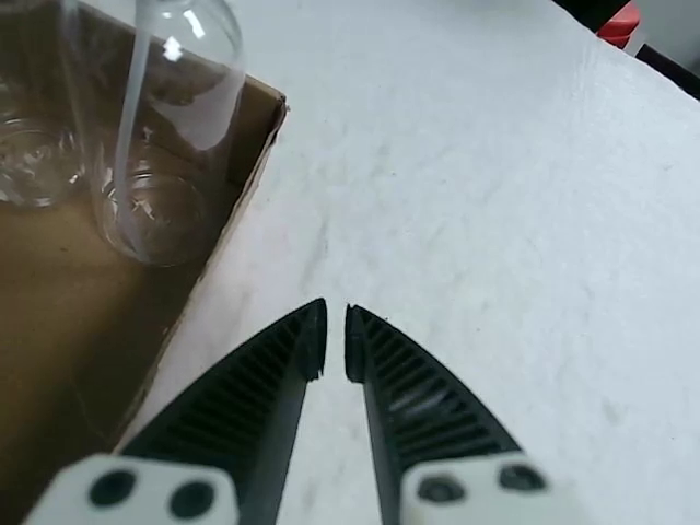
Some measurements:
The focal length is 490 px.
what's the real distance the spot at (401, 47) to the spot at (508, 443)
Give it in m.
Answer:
About 0.276 m.
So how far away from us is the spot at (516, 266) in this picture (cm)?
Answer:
Looks like 25.2 cm.
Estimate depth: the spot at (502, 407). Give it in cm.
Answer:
20.8 cm from the camera.
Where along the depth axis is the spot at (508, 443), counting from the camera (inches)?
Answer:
I'd estimate 3.4 in.
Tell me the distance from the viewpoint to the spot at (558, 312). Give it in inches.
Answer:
It's 9.7 in away.
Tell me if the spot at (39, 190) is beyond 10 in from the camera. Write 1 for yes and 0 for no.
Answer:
0
